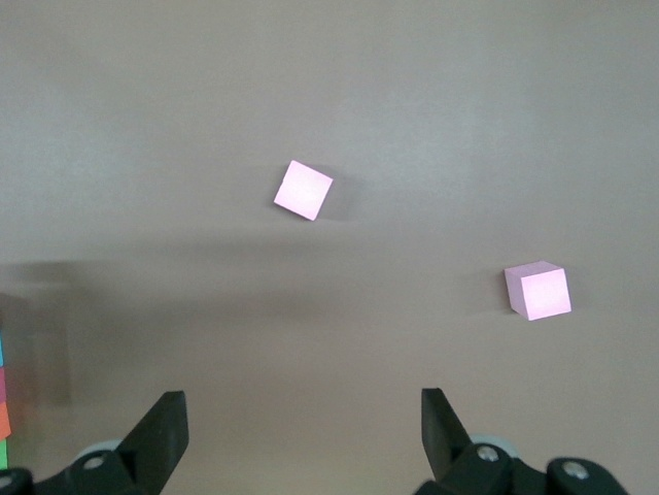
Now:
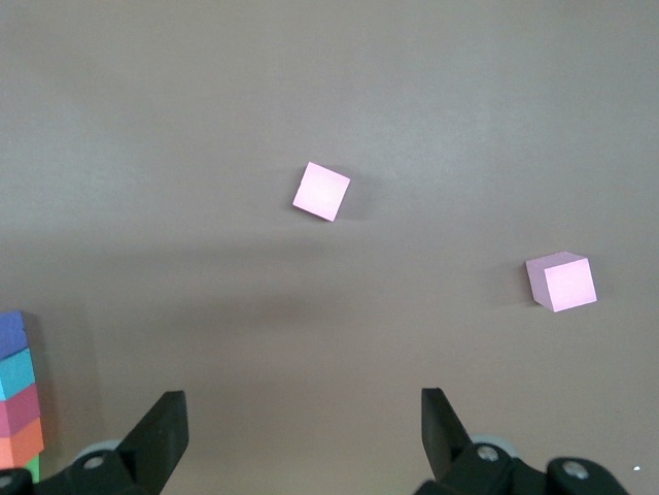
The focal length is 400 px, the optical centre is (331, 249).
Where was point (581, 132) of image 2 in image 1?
[563, 144]
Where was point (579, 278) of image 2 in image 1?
[554, 288]
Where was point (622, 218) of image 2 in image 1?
[600, 230]
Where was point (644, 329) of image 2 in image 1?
[616, 341]
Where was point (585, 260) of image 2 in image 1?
[561, 270]
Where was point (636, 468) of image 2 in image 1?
hidden
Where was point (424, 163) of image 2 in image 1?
[408, 167]
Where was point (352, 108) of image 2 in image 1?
[339, 108]
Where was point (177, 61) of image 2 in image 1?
[165, 52]
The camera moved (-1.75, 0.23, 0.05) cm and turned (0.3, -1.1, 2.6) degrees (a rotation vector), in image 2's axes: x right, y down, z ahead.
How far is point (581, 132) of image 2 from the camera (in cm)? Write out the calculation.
In image 1: (563, 144)
Lens distortion: small
Corrected for the turn = (563, 144) rotated by (-0.3, 1.1, -2.6) degrees = (568, 134)
Parallax in x = 568 − 581 = -13 px
Pixels from centre = 568 − 331 = 237 px
Depth = (focal length × move right − pixels from centre × move ahead) ÷ parallax = (400 × (-1.75) − 237 × 0.05) ÷ (-13) = (-700 − 11.85) ÷ (-13) = -711.85 ÷ (-13) = 54.8 cm
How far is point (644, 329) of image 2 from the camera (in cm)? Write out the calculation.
In image 1: (616, 341)
Lens distortion: small
Corrected for the turn = (616, 341) rotated by (-0.3, 1.1, -2.6) degrees = (632, 331)
Parallax in x = 632 − 644 = -12 px
Pixels from centre = 632 − 331 = 301 px
Depth = (focal length × move right − pixels from centre × move ahead) ÷ parallax = (400 × (-1.75) − 301 × 0.05) ÷ (-12) = (-700 − 15.05) ÷ (-12) = -715.05 ÷ (-12) = 59.6 cm
